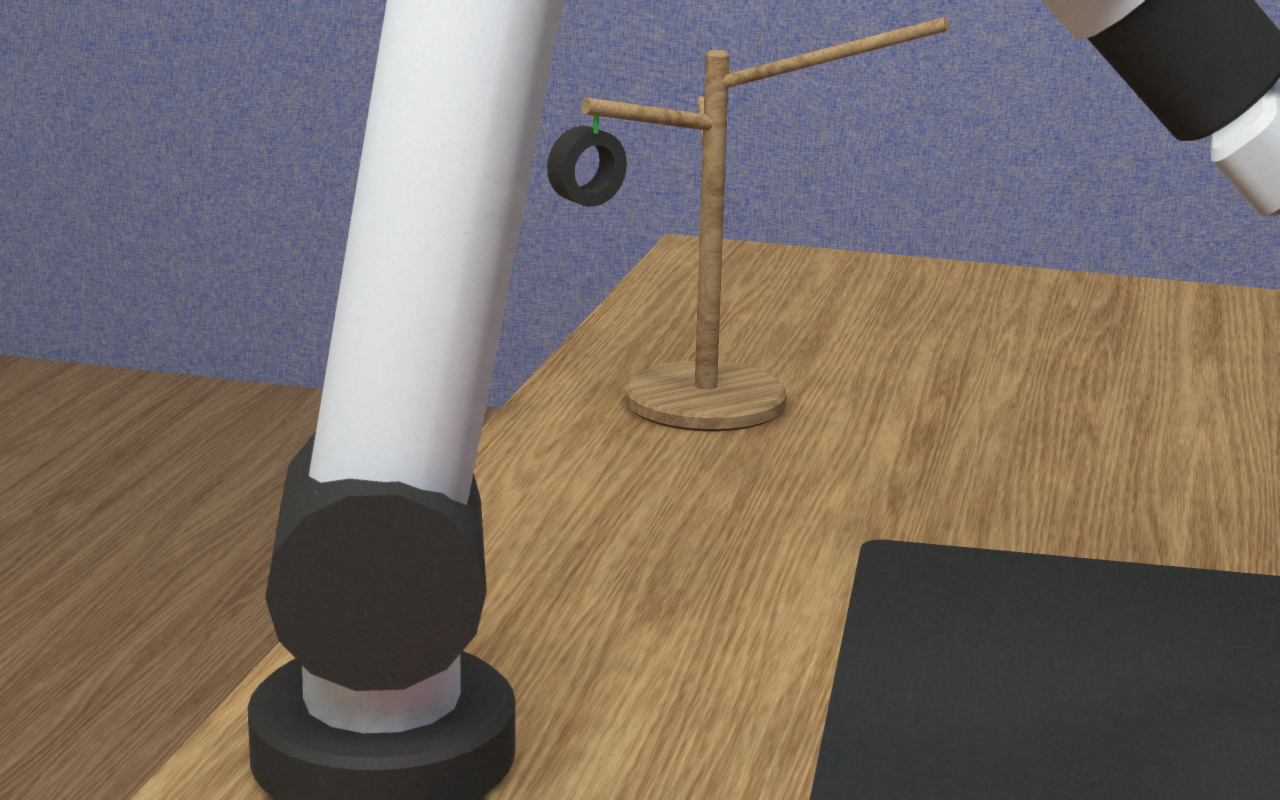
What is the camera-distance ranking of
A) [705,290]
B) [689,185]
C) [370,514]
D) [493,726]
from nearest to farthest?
[370,514], [493,726], [705,290], [689,185]

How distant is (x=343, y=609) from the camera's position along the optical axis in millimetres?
934

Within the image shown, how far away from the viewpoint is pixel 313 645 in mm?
939

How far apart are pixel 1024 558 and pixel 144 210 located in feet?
10.57

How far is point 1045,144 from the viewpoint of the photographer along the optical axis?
374.5 cm

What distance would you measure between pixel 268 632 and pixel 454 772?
2.31 meters

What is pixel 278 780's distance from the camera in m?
0.97

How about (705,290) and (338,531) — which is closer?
(338,531)

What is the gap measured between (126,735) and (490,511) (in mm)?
1757

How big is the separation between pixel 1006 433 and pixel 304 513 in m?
0.67

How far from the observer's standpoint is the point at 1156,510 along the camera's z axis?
133.6 centimetres

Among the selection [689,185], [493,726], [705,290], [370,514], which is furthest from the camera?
[689,185]

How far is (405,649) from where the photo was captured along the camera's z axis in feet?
3.10

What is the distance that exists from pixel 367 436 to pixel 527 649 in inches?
9.67

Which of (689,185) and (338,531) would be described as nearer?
(338,531)

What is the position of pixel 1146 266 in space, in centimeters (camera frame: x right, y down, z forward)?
(90.7, -23.9, 377.4)

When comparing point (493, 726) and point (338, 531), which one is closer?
point (338, 531)

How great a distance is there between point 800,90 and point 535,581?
270.6 cm

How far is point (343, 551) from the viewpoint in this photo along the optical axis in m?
0.93

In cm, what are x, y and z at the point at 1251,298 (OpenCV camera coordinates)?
(51.5, -8.5, 177.5)

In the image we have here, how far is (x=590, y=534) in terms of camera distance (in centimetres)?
128.1

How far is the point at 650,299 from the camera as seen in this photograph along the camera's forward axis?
1.73 m

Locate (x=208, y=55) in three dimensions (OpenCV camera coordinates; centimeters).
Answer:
(-83.1, -66.4, 406.3)
